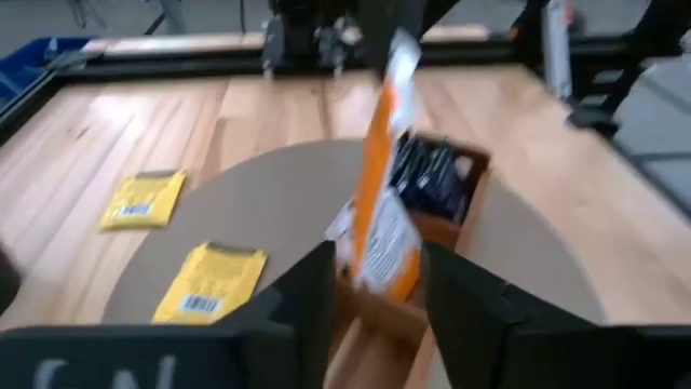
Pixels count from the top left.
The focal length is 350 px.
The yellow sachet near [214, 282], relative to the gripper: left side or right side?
To reach the yellow sachet near [214, 282], the hand has to go left.
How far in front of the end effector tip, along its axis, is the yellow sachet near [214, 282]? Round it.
Measured along the approach axis, the fingertips are short of the yellow sachet near [214, 282] by 14 cm.
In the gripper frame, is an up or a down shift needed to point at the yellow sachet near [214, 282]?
In gripper coordinates, the vertical direction toward the yellow sachet near [214, 282] is down.
